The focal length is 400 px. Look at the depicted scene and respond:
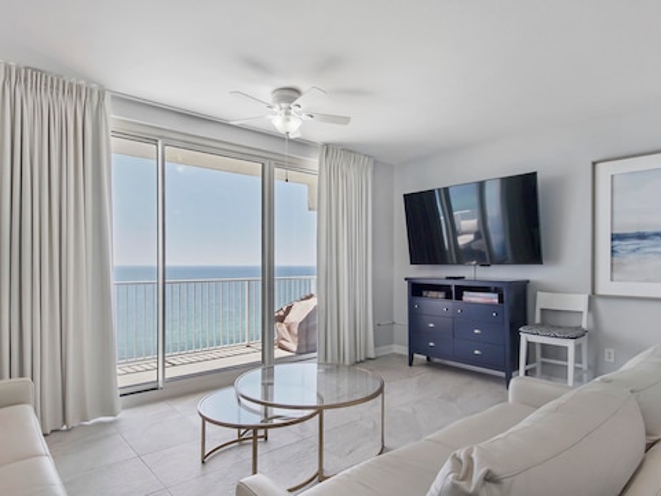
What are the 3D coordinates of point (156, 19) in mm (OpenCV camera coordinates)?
(-909, -1187, 2093)

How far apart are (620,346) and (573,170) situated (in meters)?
1.57

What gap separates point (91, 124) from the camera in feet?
9.44

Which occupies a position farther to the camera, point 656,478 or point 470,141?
point 470,141

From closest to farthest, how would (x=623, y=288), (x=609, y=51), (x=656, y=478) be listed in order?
1. (x=656, y=478)
2. (x=609, y=51)
3. (x=623, y=288)

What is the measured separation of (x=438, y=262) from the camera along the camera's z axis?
4.51m

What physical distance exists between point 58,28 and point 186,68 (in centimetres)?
70

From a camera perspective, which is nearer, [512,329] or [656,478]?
[656,478]

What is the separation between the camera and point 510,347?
369 cm

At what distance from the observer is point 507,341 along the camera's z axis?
368 cm

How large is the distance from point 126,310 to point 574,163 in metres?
4.31

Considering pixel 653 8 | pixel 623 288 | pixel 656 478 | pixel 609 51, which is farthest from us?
pixel 623 288

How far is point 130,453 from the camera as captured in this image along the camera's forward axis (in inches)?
93.7

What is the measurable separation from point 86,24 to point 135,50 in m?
0.30

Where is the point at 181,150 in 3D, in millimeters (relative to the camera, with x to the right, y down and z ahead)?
(-1343, -871, 3608)

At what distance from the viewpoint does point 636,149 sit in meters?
3.36

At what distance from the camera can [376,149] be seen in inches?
180

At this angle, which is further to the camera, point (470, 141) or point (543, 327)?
point (470, 141)

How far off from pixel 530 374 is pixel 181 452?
314 cm

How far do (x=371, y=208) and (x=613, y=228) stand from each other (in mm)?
2385

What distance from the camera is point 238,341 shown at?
15.5 feet

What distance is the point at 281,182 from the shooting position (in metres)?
4.31

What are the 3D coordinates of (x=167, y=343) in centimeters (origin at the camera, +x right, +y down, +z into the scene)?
(-145, 85, 358)
